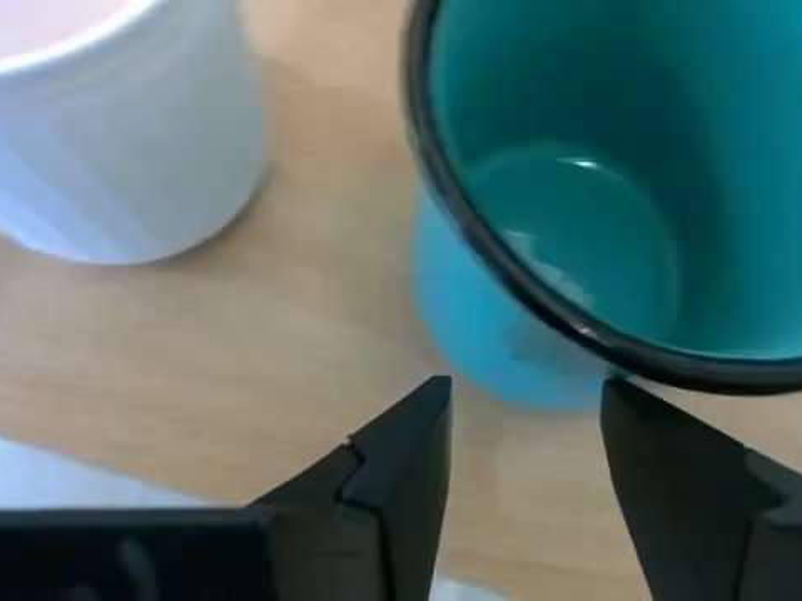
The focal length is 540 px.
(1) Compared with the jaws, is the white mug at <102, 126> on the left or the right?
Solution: Relative to the gripper, the white mug at <102, 126> is on the left.
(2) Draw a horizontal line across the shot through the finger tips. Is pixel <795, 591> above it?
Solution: No.
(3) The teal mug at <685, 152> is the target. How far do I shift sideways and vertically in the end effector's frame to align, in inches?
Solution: The sideways and vertical offset from the gripper's axis to the teal mug at <685, 152> is 1.8 in right and 1.7 in up.
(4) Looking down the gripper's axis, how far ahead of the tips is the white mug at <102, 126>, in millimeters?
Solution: The along-axis distance from the fingertips to the white mug at <102, 126> works out to 10 mm.
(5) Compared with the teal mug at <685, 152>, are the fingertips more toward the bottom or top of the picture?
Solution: The fingertips are nearer the bottom of the picture than the teal mug at <685, 152>.
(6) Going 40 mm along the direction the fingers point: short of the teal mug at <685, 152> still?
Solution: yes
